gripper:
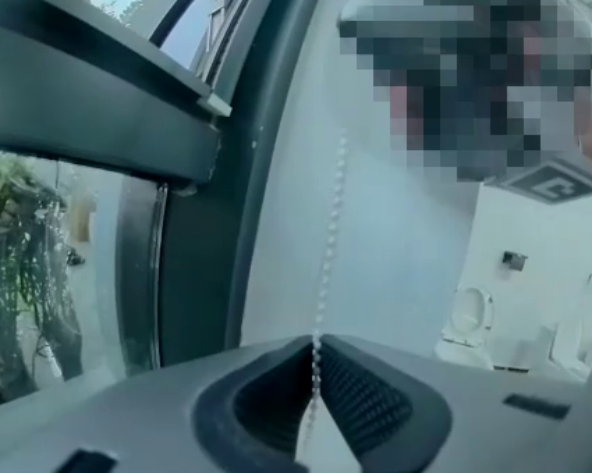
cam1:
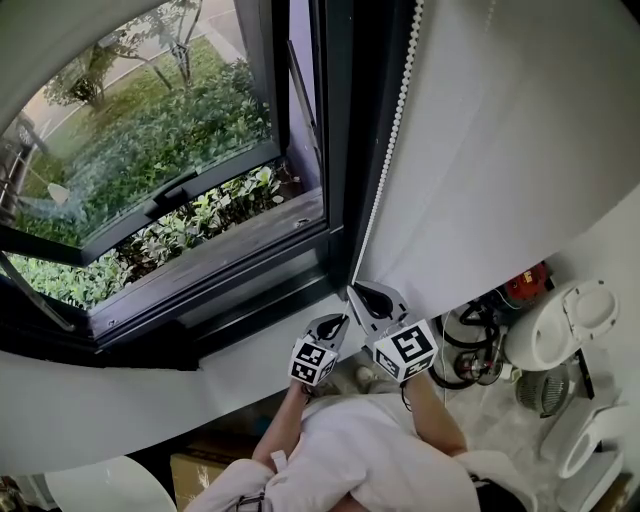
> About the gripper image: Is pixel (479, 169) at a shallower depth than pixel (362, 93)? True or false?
true
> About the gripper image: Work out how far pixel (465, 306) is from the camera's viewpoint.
Close to 1108 millimeters.
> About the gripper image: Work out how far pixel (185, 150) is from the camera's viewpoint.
192 millimeters.
